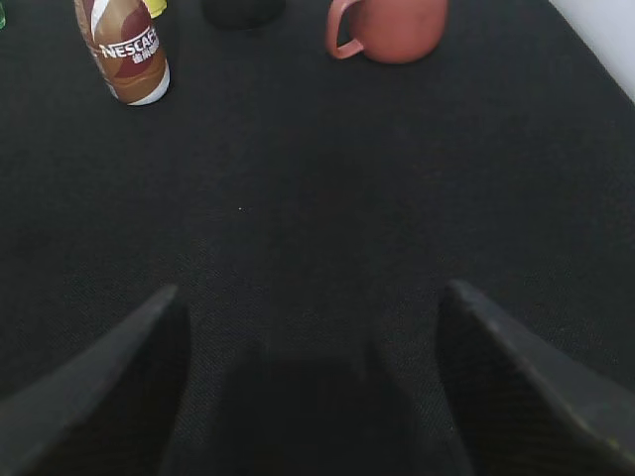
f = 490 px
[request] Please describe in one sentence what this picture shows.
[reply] The picture shows a dark surface with a brown and white bottle, a reddish mug and a few partly visible objects along its far side, while blurred dark gripper fingers appear in the foreground.
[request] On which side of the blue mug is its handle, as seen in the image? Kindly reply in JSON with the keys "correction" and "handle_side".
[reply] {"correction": "The mug is reddish, not blue.", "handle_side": "left"}
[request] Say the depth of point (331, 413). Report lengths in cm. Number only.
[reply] 23
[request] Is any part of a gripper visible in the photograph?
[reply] Yes, it is.
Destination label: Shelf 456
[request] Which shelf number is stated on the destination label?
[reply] Shelf 456
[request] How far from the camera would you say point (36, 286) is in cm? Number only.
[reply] 28
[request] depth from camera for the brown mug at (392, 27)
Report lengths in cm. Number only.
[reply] 36
